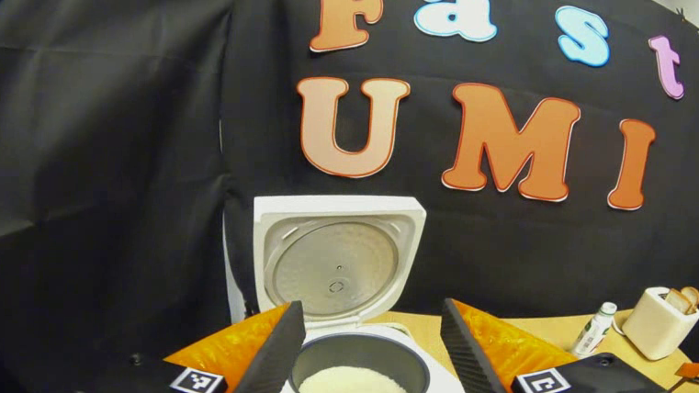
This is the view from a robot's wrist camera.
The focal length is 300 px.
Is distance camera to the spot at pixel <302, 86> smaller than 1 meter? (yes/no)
Yes.
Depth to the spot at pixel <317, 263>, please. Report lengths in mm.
375 millimeters.
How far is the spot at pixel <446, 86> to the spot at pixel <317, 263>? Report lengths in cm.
57.2 centimeters.
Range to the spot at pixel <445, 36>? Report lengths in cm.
62.9 centimeters.
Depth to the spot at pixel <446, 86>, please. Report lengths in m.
0.655 meters.
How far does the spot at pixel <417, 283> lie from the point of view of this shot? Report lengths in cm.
76.6 centimeters.
